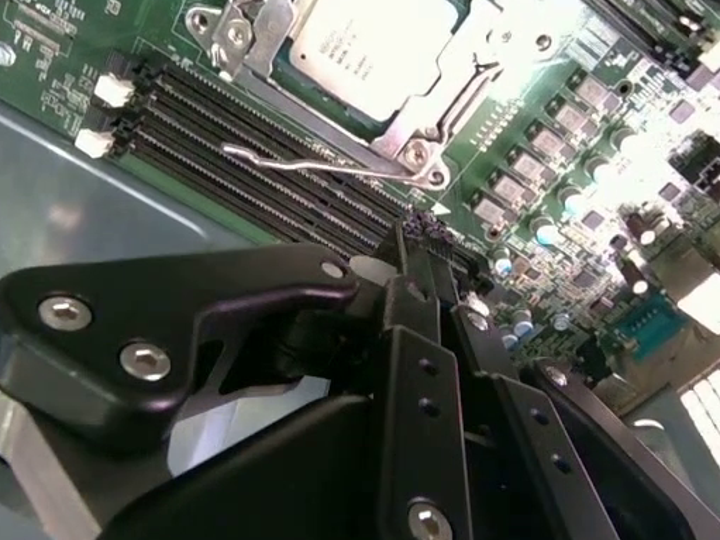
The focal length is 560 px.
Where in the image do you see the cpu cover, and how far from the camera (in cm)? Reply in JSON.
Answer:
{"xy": [493, 52], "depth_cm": 17.5}

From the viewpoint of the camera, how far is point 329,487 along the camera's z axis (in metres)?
0.07

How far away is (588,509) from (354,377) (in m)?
0.05

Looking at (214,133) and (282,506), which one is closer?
(282,506)

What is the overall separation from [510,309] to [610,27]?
0.11m

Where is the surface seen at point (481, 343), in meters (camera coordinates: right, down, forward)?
(0.026, 0.015, 0.116)

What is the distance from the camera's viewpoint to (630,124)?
0.19 m

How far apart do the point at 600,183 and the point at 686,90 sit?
3.9 centimetres

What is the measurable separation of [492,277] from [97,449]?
165 mm

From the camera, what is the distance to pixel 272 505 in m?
0.07

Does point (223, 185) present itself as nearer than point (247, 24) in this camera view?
No

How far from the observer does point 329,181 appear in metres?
0.20

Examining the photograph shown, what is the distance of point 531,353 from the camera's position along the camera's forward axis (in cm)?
24.4

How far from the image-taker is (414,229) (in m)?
0.15

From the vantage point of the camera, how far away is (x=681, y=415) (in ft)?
0.65

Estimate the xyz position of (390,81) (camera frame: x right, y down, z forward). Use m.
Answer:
(0.010, -0.060, 0.180)

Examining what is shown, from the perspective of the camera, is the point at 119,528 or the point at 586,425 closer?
the point at 119,528

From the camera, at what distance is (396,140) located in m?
0.19
